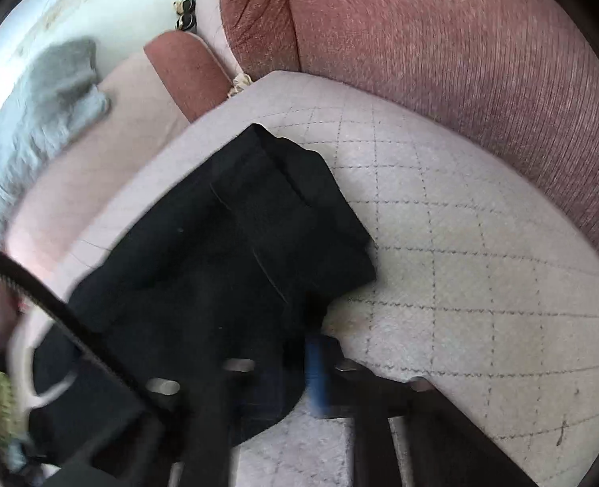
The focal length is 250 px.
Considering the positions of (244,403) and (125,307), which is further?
(125,307)

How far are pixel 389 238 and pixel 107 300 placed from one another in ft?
0.73

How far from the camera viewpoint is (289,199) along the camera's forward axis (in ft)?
0.51

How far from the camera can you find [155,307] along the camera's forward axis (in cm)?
15.3

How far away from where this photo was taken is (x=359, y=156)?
0.622 feet

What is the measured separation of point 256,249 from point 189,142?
0.28 meters

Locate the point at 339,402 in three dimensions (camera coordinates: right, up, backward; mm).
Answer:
(13, -49, -64)

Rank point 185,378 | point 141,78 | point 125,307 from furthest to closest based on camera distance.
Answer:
point 141,78 > point 125,307 > point 185,378

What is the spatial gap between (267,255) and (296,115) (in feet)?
0.64

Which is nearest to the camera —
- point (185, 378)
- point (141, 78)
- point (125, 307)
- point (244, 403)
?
point (244, 403)

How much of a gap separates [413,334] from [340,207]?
87 millimetres

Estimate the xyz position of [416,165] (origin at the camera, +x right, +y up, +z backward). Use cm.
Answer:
(9.0, 6.0, -16.7)

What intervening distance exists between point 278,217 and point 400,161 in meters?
0.11

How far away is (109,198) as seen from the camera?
384 mm

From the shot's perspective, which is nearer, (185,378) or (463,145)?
(185,378)

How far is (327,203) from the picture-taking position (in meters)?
0.15

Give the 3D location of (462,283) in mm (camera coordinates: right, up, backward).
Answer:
(92, -21, -114)

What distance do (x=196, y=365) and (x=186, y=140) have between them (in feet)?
1.11

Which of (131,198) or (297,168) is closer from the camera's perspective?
(297,168)

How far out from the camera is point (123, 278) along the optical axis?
158 millimetres

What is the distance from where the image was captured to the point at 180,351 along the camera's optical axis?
0.438ft

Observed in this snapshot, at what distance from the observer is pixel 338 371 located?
0.08m

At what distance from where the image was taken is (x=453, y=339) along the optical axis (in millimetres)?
102
